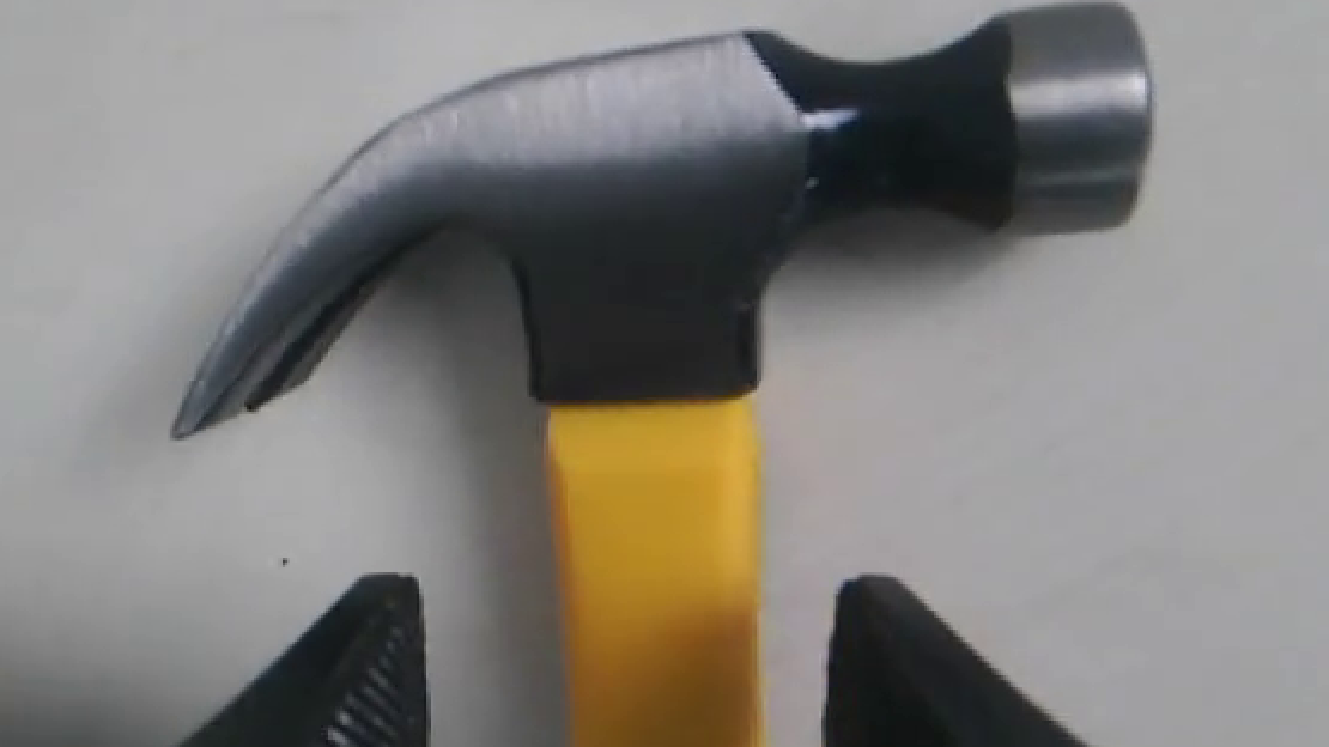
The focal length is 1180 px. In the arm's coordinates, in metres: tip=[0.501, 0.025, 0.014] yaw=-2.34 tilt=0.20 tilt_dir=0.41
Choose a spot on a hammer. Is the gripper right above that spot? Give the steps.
Hammer: at (645, 183)
Spot straight below the gripper: (643, 575)
Offset right in the picture ≈ -0.001 m
Offset up in the picture ≈ 0.045 m
Picture right, in the arm's axes = (cos(yaw), sin(yaw)) = (cos(-2.34), sin(-2.34)) = (-0.696, -0.718)
Picture up, in the arm's axes = (-sin(yaw), cos(yaw)) = (0.718, -0.696)
Move = offset right × picture right + offset up × picture up = -0.001 × (-0.696, -0.718) + 0.045 × (0.718, -0.696) = (0.033, -0.031) m
Goal = tip + move = (0.501, 0.025) + (0.033, -0.031) = (0.534, -0.006) m
Distance to move = √(0.033² + (-0.031)²) = 0.045 m
Lined up (within 0.02 m)? 0.045 ≥ 0.02, so no
